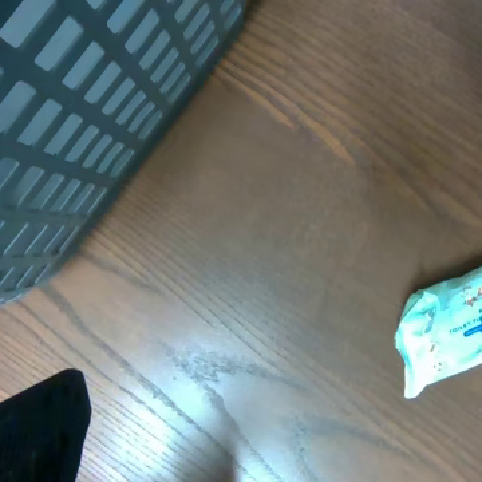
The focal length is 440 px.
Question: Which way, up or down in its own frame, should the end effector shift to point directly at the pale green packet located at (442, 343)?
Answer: Move the gripper down.

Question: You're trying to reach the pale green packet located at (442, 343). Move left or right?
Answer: I'd say right.

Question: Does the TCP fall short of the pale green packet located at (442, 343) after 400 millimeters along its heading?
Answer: No.

